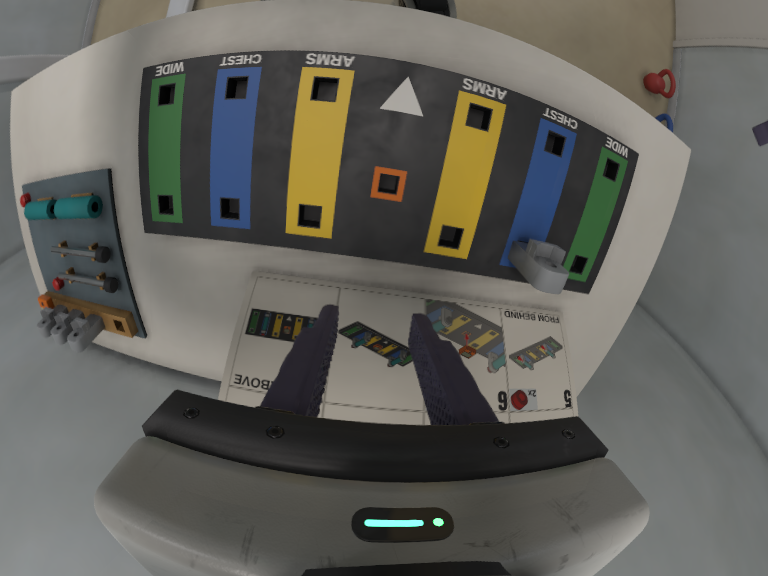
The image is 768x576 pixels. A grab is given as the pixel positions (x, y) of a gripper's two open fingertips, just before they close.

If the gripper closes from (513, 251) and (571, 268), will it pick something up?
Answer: Yes

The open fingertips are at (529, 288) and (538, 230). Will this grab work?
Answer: Yes

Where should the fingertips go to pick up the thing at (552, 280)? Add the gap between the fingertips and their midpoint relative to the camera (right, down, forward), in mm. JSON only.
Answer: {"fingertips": [[528, 288], [555, 238]], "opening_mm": 59, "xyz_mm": [155, -24, 265]}

